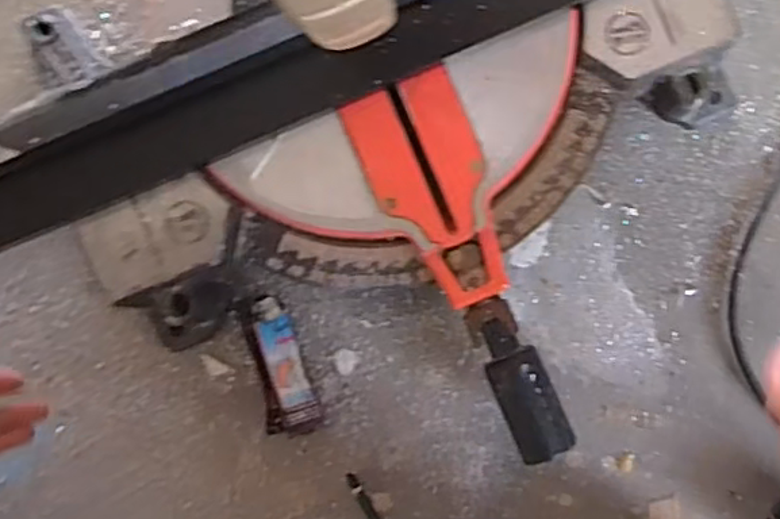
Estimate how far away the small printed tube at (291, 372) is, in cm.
55.1
